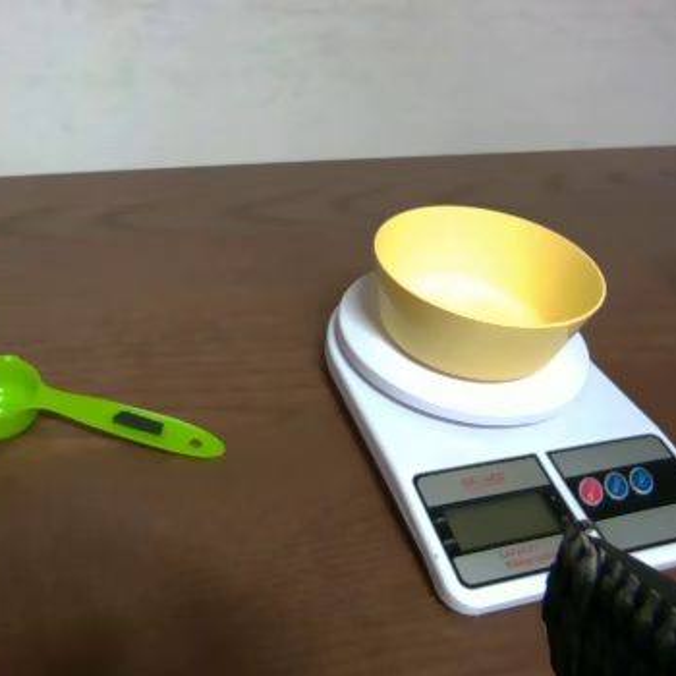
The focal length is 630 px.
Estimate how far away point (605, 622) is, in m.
0.082
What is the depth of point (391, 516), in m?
0.297
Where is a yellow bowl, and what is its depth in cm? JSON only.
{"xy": [491, 292], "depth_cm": 38.0}
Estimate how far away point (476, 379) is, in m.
0.320
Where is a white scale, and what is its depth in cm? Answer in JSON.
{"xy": [508, 456], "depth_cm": 30.3}
